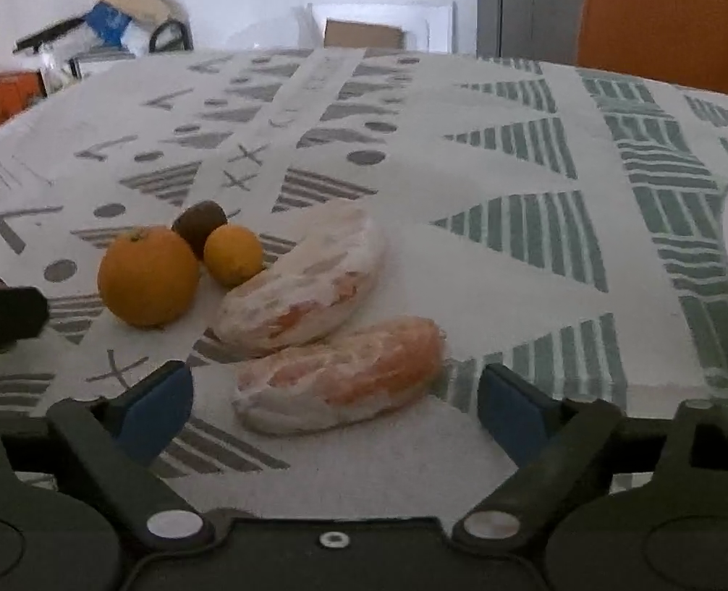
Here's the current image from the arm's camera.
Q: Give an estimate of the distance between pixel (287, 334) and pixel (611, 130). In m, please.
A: Roughly 0.243 meters
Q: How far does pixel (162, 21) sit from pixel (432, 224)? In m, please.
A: Roughly 1.731 meters
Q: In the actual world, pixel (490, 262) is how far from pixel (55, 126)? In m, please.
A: Roughly 0.343 meters
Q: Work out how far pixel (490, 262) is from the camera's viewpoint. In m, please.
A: Roughly 0.212 meters
